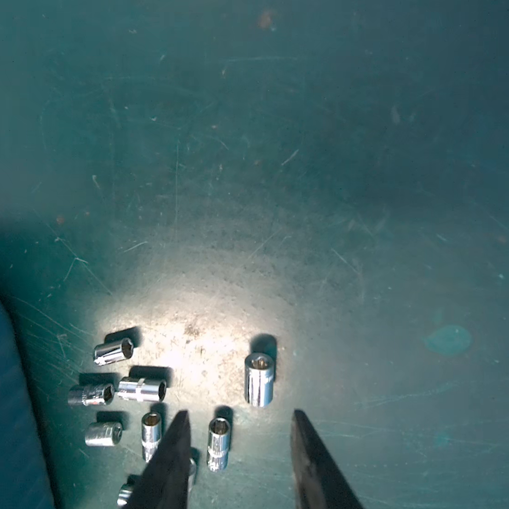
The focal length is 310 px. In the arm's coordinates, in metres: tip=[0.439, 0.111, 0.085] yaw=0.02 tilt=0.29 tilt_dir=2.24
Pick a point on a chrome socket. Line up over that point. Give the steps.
Chrome socket: at (133, 389)
Spot straight below the gripper: (258, 330)
Offset right in the image ~ -0.072 m
Offset up in the image ~ -0.037 m
Image right, in the arm's axes = (cos(yaw), sin(yaw)) = (cos(0.02), sin(0.02)) = (1.000, 0.020)
Image up, in the arm's axes = (-sin(yaw), cos(yaw)) = (-0.020, 1.000)
Move = offset right * image right + offset up * image up = -0.072 * (1.000, 0.020) + (-0.037) * (-0.020, 1.000) = (-0.071, -0.038) m
Target = tip + move = (0.439, 0.111) + (-0.071, -0.038) = (0.368, 0.073) m
Distance to move = sqrt((-0.071)**2 + (-0.038)**2) = 0.081 m
Lined up before moving (within 0.02 m)? 0.081 >= 0.02, so no
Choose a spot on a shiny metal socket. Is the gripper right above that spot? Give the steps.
Shiny metal socket: at (259, 362)
Spot straight below the gripper: (258, 330)
Offset right in the image ~ 0.001 m
Offset up in the image ~ -0.015 m
Image right, in the arm's axes = (cos(yaw), sin(yaw)) = (cos(0.02), sin(0.02)) = (1.000, 0.020)
Image up, in the arm's axes = (-sin(yaw), cos(yaw)) = (-0.020, 1.000)
Move = offset right * image right + offset up * image up = 0.001 * (1.000, 0.020) + (-0.015) * (-0.020, 1.000) = (0.001, -0.015) m
Target = tip + move = (0.439, 0.111) + (0.001, -0.015) = (0.440, 0.096) m
Distance to move = sqrt(0.001**2 + (-0.015)**2) = 0.015 m
Lined up (within 0.02 m)? 0.015 < 0.02, so yes
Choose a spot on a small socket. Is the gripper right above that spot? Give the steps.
Small socket: at (219, 427)
Spot straight below the gripper: (258, 330)
Offset right in the image ~ -0.022 m
Offset up in the image ~ -0.061 m
Image right, in the arm's axes = (cos(yaw), sin(yaw)) = (cos(0.02), sin(0.02)) = (1.000, 0.020)
Image up, in the arm's axes = (-sin(yaw), cos(yaw)) = (-0.020, 1.000)
Move = offset right * image right + offset up * image up = -0.022 * (1.000, 0.020) + (-0.061) * (-0.020, 1.000) = (-0.021, -0.061) m
Target = tip + move = (0.439, 0.111) + (-0.021, -0.061) = (0.418, 0.050) m
Distance to move = sqrt((-0.021)**2 + (-0.061)**2) = 0.065 m
Lined up (within 0.02 m)? 0.065 >= 0.02, so no
